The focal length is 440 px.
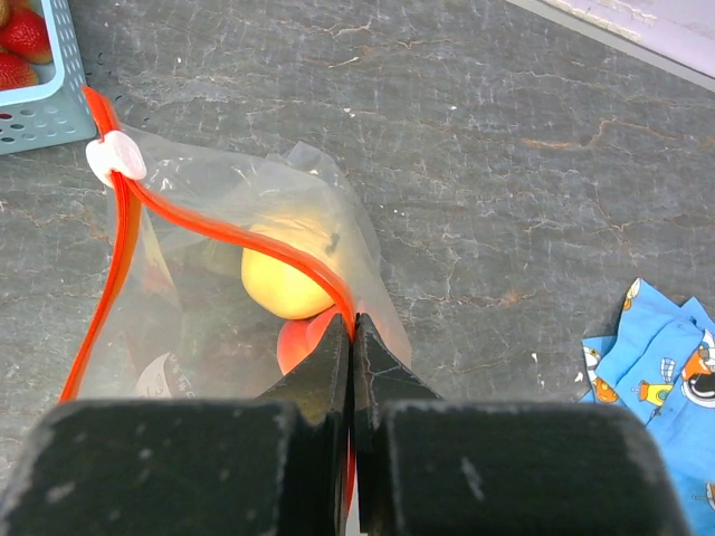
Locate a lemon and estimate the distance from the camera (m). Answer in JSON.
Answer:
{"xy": [285, 280], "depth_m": 0.286}

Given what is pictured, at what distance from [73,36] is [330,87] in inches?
8.92

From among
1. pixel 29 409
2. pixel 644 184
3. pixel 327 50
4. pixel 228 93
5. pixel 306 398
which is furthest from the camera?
pixel 644 184

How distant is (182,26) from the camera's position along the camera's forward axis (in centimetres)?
41.1

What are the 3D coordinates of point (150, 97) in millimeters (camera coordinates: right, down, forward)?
(-186, -155, 389)

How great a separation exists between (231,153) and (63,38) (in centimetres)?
14.7

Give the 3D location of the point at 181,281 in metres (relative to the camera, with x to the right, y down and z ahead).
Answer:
(-0.145, 0.010, 0.359)

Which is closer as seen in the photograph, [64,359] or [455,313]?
[64,359]

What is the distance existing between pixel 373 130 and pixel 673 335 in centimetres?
33.9

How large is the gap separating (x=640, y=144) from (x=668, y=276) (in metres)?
0.148

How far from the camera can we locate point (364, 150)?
0.415 meters

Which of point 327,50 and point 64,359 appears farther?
point 327,50

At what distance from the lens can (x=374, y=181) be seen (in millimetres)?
409

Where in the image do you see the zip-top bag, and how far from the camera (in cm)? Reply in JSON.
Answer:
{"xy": [191, 324], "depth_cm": 35.3}

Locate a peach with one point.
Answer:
(303, 345)

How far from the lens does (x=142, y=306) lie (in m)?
0.352

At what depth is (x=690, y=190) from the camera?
47.4 centimetres

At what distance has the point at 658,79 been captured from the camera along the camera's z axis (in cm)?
50.2

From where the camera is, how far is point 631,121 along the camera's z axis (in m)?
0.481

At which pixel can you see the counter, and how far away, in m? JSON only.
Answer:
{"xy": [503, 168], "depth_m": 0.437}

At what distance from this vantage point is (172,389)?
0.340 m
